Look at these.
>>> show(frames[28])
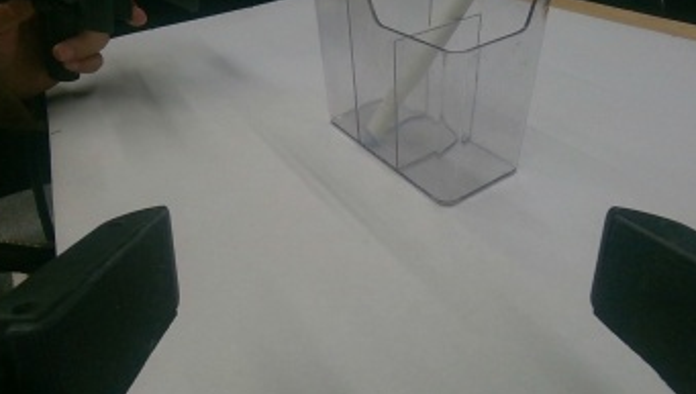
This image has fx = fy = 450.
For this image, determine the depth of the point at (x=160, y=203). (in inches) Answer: 10.3 inches
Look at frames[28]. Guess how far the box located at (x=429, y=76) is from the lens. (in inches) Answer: 8.1 inches
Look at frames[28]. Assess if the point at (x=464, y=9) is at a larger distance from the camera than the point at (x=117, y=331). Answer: yep
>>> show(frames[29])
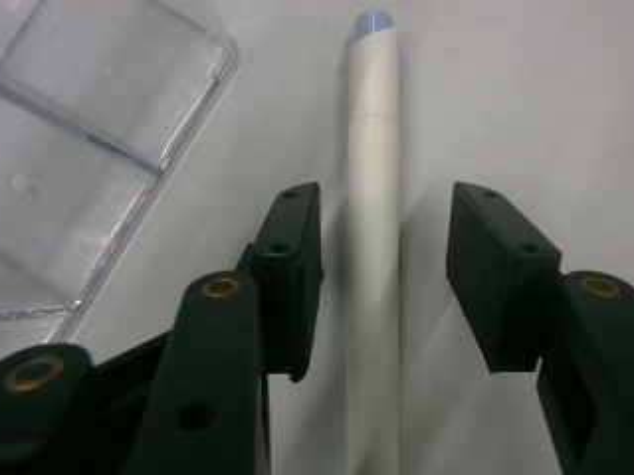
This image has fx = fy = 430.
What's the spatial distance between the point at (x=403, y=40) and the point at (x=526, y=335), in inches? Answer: 3.4 inches
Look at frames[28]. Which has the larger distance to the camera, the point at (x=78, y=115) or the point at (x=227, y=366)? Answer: the point at (x=78, y=115)
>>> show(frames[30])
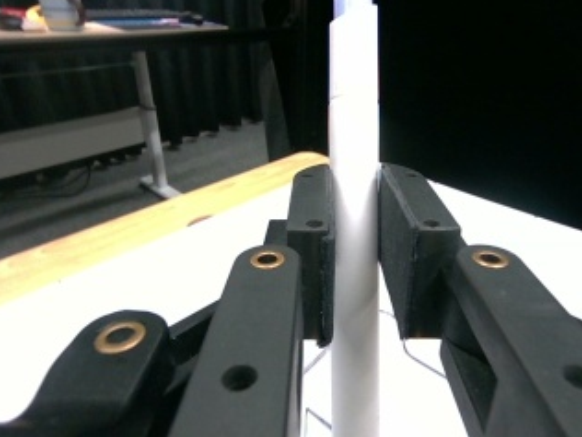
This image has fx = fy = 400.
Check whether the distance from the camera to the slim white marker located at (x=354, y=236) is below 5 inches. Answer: yep
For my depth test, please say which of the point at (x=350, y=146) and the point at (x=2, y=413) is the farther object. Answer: the point at (x=2, y=413)
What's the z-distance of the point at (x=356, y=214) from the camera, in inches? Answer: 3.5 inches
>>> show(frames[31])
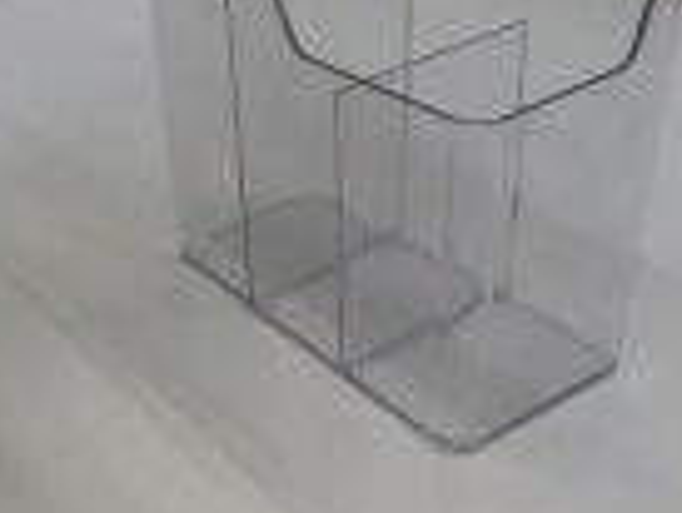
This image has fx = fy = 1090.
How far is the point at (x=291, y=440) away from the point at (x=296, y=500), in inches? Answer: 0.8 inches
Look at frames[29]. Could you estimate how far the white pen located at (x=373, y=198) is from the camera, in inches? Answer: 4.1 inches
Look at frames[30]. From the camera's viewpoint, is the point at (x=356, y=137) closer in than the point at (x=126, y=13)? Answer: yep
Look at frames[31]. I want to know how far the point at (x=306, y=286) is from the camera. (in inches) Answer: 11.4 inches
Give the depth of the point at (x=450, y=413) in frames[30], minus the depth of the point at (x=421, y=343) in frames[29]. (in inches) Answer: 4.7 inches
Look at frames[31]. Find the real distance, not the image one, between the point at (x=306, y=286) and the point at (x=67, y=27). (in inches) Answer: 12.0 inches
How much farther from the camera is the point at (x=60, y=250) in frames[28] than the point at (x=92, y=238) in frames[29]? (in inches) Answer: 4.3 inches
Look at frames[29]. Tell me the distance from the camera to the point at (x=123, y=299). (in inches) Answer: 4.8 inches
